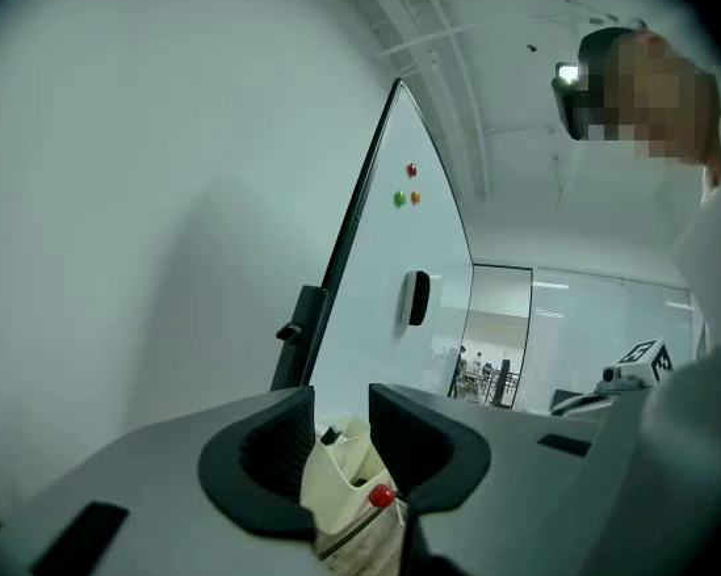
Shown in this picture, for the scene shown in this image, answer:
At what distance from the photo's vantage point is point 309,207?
765 mm

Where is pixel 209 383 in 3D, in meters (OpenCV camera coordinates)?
(-0.483, 0.313, 0.494)

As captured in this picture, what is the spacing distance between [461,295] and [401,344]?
2.183 ft

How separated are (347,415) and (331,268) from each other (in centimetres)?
23.5

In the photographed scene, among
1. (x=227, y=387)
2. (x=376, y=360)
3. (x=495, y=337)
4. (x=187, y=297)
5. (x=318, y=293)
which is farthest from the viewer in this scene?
(x=495, y=337)

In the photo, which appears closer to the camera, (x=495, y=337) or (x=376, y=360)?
(x=376, y=360)

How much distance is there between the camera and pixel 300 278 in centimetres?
75.5

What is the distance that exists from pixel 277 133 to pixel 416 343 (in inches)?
34.30

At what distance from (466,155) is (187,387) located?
2.94 metres

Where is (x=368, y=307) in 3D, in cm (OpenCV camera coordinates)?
(1.2, 3.1, 30.6)

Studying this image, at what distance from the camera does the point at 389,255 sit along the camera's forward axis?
343mm

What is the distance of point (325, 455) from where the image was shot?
173 millimetres

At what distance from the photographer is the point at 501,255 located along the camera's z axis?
212.4 centimetres

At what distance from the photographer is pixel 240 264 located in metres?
0.57

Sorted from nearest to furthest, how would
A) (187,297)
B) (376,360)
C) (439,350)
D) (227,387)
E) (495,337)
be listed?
(376,360) < (187,297) < (227,387) < (439,350) < (495,337)

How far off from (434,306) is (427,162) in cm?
40.3

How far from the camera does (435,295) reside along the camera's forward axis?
573mm

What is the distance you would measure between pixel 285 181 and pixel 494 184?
106.62 inches

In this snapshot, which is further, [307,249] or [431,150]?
[307,249]

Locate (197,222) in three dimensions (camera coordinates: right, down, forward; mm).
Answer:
(-453, -191, 437)

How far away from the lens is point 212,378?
50.2 centimetres

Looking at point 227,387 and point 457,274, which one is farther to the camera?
point 457,274

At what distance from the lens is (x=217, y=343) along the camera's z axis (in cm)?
51.9
